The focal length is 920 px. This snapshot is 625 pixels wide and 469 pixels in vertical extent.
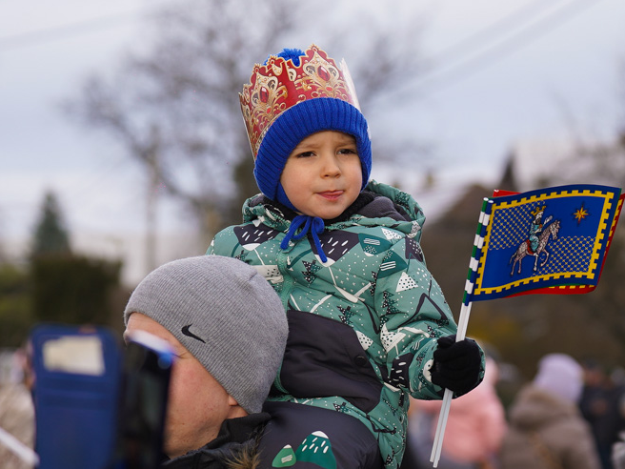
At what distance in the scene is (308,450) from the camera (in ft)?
6.69

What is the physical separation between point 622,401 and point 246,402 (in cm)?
1137

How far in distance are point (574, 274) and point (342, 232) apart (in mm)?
613

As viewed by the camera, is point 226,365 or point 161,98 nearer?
point 226,365

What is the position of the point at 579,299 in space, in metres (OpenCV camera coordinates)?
(7.47, 1.82, 25.67)

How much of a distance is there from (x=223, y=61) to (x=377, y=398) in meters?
15.4

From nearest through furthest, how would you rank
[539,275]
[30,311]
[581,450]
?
[539,275] → [581,450] → [30,311]

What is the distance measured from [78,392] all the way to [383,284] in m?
1.14

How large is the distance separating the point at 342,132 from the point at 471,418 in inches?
181

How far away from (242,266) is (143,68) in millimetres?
15801

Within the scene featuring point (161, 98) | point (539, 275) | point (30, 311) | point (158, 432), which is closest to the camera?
point (158, 432)

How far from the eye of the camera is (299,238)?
243cm

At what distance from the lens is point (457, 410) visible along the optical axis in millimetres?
6696

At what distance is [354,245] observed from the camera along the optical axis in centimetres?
236

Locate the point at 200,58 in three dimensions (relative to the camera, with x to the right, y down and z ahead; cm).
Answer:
(-208, -327, 1718)

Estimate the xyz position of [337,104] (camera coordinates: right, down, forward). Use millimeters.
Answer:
(69, -356, 2525)

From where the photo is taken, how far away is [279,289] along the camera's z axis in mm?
2409

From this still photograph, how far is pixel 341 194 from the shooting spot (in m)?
2.48

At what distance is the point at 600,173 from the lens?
25.5m

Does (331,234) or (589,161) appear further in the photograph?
(589,161)

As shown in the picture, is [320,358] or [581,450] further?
[581,450]

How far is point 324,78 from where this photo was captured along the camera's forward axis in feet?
8.47

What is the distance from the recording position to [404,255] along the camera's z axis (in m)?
2.32
